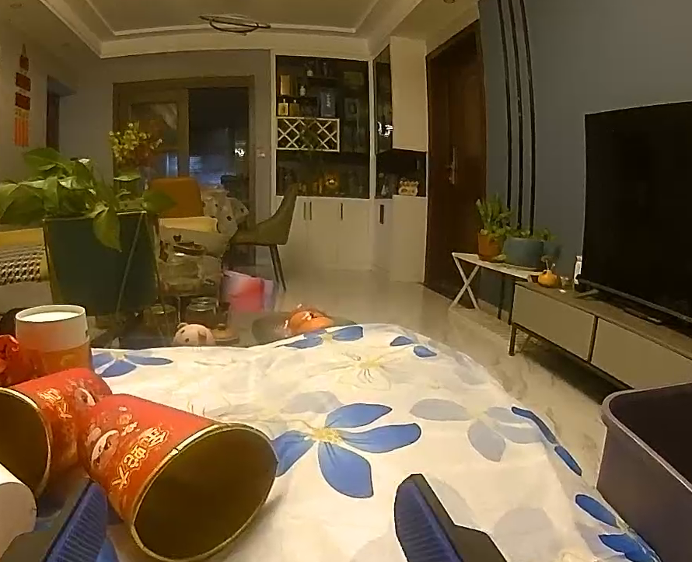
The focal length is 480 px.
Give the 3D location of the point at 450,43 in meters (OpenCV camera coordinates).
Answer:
(1.018, -2.153, 3.923)

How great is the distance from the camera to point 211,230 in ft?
7.42

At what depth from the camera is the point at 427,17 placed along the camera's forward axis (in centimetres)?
382.8

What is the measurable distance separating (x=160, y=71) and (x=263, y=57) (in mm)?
1128

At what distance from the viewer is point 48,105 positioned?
406.1 centimetres

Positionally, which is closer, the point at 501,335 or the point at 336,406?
the point at 336,406

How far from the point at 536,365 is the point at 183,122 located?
169.87 inches

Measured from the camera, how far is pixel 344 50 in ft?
16.16

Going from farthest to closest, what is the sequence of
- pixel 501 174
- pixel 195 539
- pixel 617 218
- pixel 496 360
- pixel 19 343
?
pixel 501 174 > pixel 496 360 > pixel 617 218 > pixel 19 343 > pixel 195 539

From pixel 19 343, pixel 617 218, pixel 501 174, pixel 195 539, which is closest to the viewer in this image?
pixel 195 539

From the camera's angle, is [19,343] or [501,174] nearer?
[19,343]

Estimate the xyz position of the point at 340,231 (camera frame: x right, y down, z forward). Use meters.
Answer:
(-0.046, -0.541, 5.239)

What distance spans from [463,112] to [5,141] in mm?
3782

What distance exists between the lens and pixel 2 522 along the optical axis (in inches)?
5.32

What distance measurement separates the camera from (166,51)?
14.852 ft

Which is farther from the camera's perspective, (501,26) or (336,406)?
(501,26)

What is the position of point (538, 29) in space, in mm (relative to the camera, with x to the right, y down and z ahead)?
(1303, -1658, 2645)

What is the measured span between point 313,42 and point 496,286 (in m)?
3.38

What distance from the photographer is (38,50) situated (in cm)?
351.9

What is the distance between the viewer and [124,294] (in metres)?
0.67

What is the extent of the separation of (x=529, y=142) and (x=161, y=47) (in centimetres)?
378.4

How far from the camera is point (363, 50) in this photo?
16.240ft

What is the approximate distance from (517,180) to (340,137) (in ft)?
8.19
